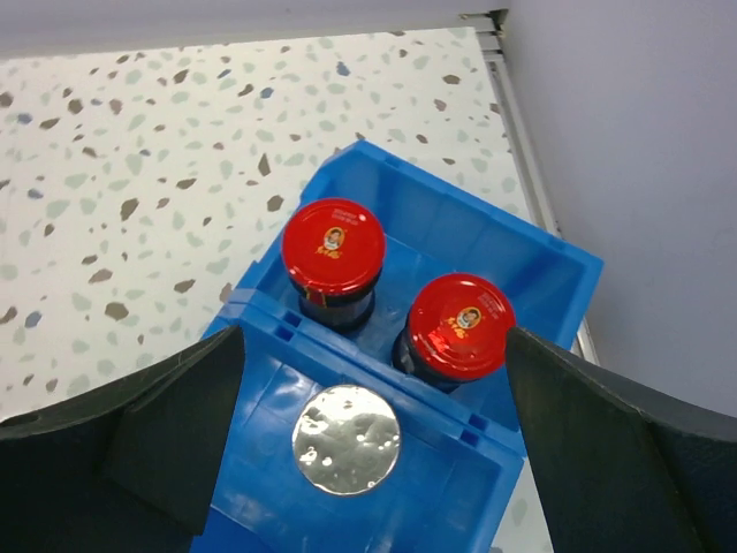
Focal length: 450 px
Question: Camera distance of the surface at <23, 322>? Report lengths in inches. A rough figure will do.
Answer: It's 16 in away.

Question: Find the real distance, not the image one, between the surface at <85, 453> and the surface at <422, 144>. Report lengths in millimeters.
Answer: ~454 mm

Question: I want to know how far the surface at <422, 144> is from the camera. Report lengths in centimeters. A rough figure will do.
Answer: That's 48 cm.

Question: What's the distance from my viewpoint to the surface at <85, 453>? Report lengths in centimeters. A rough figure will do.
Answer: The surface at <85, 453> sits about 7 cm away.

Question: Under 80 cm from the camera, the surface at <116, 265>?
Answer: Yes

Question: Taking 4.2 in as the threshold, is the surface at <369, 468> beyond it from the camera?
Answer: Yes

